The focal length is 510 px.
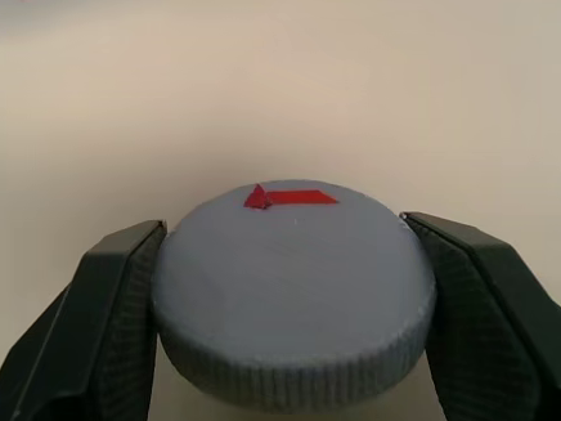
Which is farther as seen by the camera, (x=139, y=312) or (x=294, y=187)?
(x=294, y=187)

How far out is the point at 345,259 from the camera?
8.3 cm

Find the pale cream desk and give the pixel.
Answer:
[461, 54]

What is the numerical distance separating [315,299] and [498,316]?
0.080 feet

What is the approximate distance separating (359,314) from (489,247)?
21mm

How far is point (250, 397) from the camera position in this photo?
7.0cm

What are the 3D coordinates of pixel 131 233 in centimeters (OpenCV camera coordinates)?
(-2.6, 0.4, 8.6)

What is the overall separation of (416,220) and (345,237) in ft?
0.054

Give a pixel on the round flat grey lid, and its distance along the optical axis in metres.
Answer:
[291, 286], 0.078 metres

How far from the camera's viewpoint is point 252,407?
0.232 ft

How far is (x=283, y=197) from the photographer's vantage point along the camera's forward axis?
9.6cm

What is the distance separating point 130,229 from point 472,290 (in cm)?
5.6

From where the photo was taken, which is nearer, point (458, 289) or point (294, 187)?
point (458, 289)

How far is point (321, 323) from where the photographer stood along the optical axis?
0.237ft

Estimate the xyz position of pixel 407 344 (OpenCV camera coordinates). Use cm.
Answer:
(1.8, 1.9, 7.3)

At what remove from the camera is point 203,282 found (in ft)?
0.260

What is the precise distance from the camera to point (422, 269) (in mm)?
84

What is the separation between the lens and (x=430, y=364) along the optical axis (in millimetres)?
88
